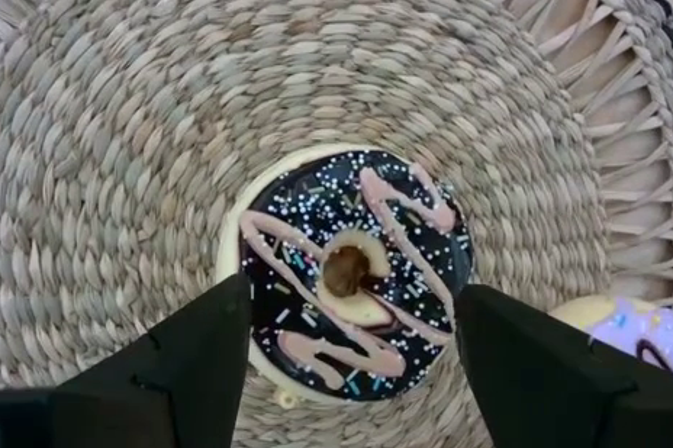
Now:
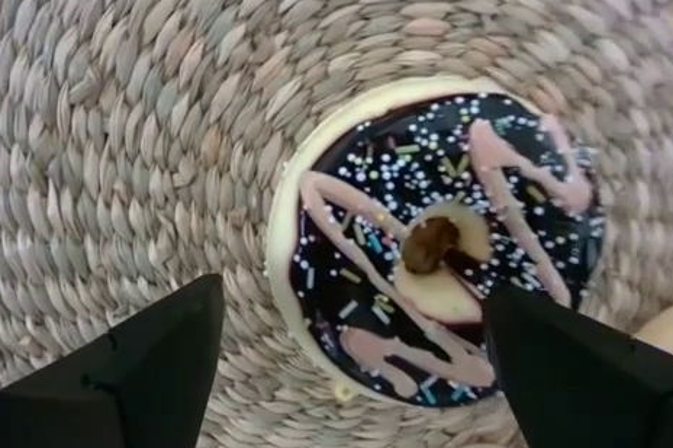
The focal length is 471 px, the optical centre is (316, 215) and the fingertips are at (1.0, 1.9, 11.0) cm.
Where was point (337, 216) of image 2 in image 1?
[268, 242]
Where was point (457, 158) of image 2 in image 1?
[353, 195]
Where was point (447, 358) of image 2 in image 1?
[365, 353]
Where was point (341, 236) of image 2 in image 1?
[273, 257]
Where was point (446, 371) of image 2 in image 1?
[365, 364]
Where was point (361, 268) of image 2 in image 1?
[290, 282]
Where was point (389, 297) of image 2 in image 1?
[313, 305]
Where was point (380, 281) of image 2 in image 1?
[306, 293]
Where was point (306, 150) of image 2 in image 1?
[244, 198]
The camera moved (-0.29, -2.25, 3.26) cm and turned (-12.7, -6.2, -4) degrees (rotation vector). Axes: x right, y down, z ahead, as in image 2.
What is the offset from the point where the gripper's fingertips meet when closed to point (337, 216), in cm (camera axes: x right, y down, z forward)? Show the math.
In image 1: (268, 242)
Lens distortion: small
With the camera's turn undone = (268, 242) rotated by (12.7, 6.2, 4) degrees = (321, 135)
Shift in y = 135 − 216 = -81 px
Pixels from centre = 135 − 215 = -80 px
Depth = (focal length × move down − pixels from centre × move ahead) / shift = (471 × (-2.25) − (-80) × 3.26) / (-81) = (-1059.75 − (-260.8)) / (-81) = -798.95 / (-81) = 9.9 cm
Right of the camera = (x − centre x) × depth / focal length = (337 − 316) × 9.9 / 471 = 0.4 cm
Down from the camera = (y − centre y) × depth / focal length = (216 − 215) × 9.9 / 471 = 0.0 cm
From the fingertips = (right, down, depth) − fingertips = (0.4, 0.0, 9.9) − (1.0, 1.9, 11.0) = (-0.6, -1.9, -1.1) cm
If I closed now, would that point be between the fingertips? no
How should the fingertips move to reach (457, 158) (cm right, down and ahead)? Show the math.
In image 1: (353, 195)
Lens distortion: small
With the camera's turn undone = (353, 195) rotated by (12.7, 6.2, 4) degrees = (412, 91)
Shift in y = 91 − 158 = -67 px
Pixels from centre = 91 − 215 = -124 px
Depth = (focal length × move down − pixels from centre × move ahead) / shift = (471 × (-2.25) − (-124) × 3.26) / (-67) = (-1059.75 − (-404.24)) / (-67) = -655.51 / (-67) = 9.8 cm
Right of the camera = (x − centre x) × depth / focal length = (457 − 316) × 9.8 / 471 = 2.9 cm
Down from the camera = (y − centre y) × depth / focal length = (158 − 215) × 9.8 / 471 = -1.2 cm
From the fingertips = (right, down, depth) − fingertips = (2.9, -1.2, 9.8) − (1.0, 1.9, 11.0) = (1.9, -3.1, -1.2) cm
If I closed now, would that point be between the fingertips? no
